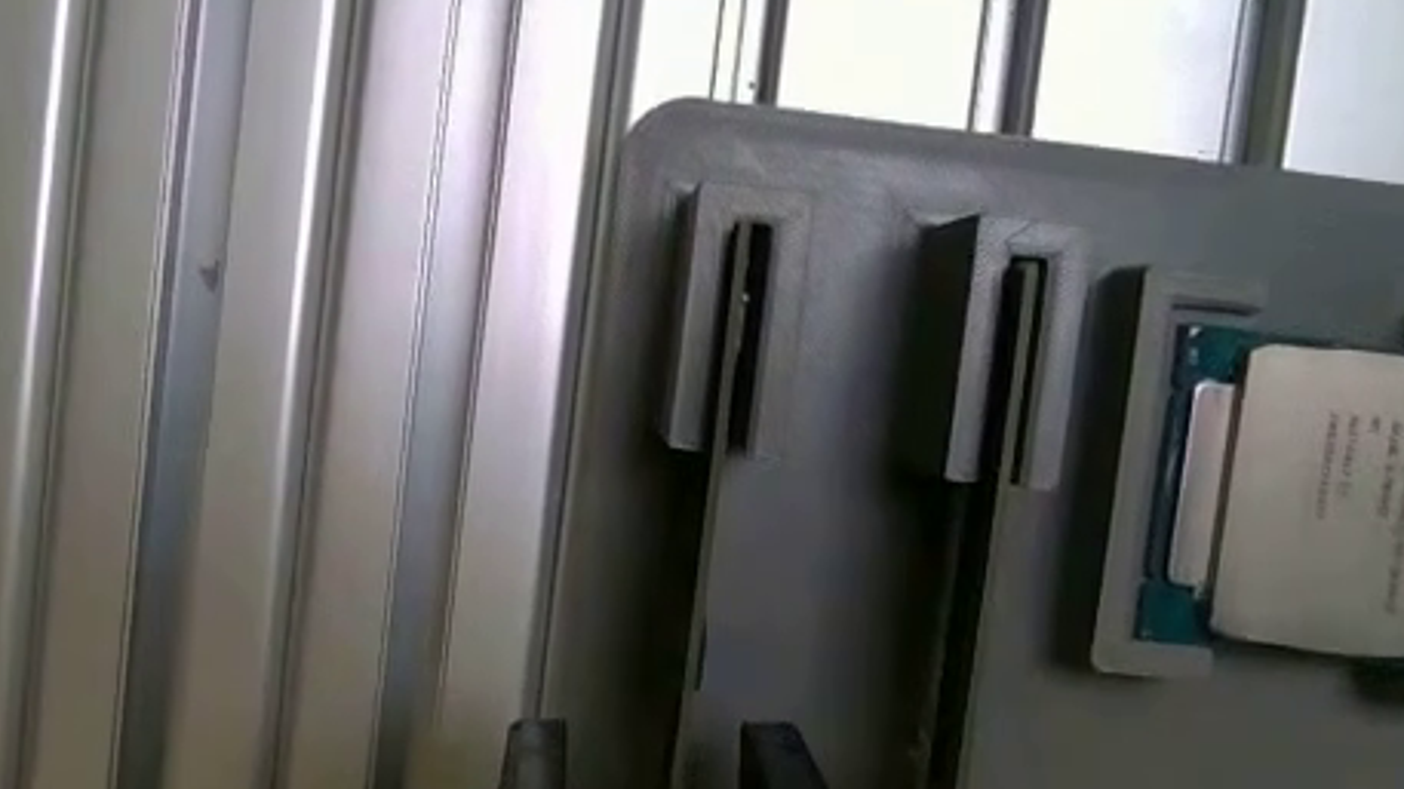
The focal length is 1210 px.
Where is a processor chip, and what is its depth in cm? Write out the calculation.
Pixel: (1368, 452)
Edge pixels: (1337, 651), (1382, 354)
Span in pixels = √((1382 − 1337)² + (651 − 354)²) = 300 px
Real span ≈ 4.2 cm
Depth = focal length × real span / span in pixels = 1210 × 4.2 / 300 = 16.9 cm
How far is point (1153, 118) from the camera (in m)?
0.185
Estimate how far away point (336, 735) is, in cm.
19.0
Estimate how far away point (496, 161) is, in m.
0.187
